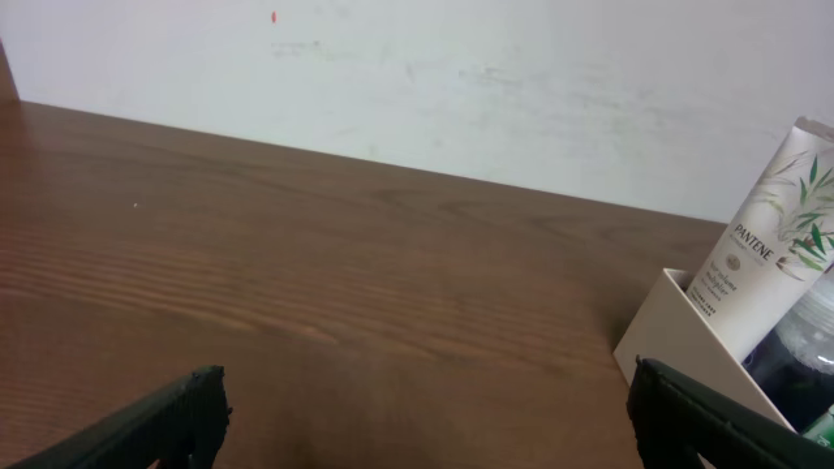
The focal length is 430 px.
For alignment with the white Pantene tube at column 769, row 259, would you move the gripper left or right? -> Right.
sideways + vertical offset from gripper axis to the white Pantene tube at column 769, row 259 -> 19.7 cm right and 4.4 cm down.
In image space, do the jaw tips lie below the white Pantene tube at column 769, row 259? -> Yes.
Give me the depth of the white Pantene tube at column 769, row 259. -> 23.7 cm.
